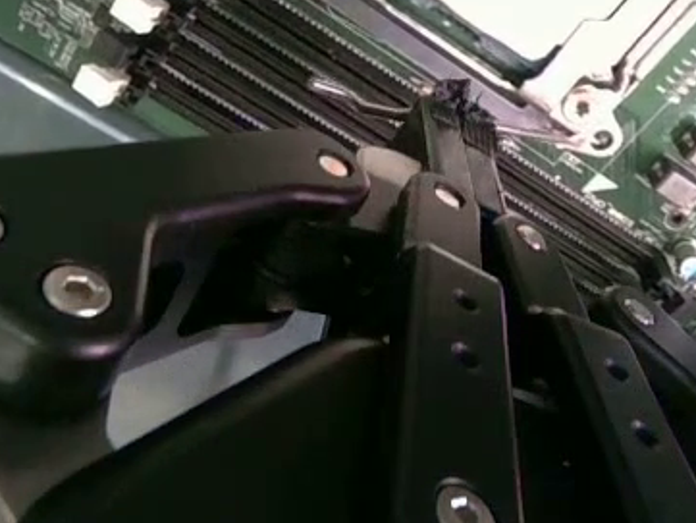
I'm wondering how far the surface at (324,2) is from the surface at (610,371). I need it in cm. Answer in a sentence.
As the crow flies, the surface at (610,371) to the surface at (324,2) is 10.8cm.
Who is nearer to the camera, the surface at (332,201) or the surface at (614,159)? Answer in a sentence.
Measured from the camera, the closer of the surface at (332,201) and the surface at (614,159) is the surface at (332,201).
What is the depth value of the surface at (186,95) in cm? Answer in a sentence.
The camera's distance to the surface at (186,95) comes out to 18.2cm.
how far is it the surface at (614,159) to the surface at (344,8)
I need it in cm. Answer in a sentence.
Taking depth into account, the surface at (614,159) and the surface at (344,8) are 7.6cm apart.
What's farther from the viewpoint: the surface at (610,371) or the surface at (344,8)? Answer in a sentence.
In terms of distance to the camera, between the surface at (610,371) and the surface at (344,8) the larger belongs to the surface at (344,8).
